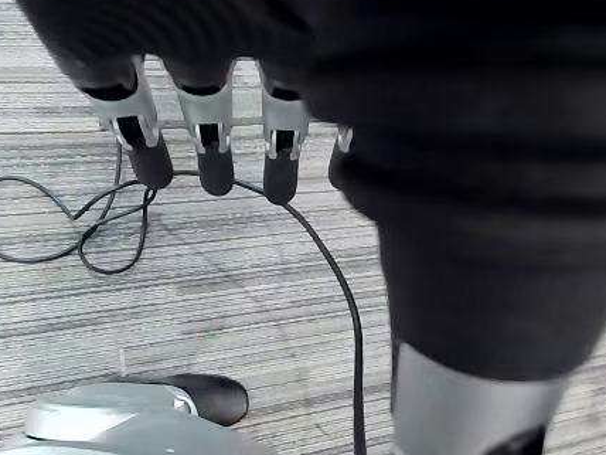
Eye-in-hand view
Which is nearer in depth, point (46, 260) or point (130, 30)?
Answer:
point (130, 30)
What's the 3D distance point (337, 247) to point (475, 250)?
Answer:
23 in
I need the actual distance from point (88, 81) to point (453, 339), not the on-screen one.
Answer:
3 in
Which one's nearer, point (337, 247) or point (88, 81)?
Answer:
point (88, 81)
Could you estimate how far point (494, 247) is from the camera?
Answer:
2 in
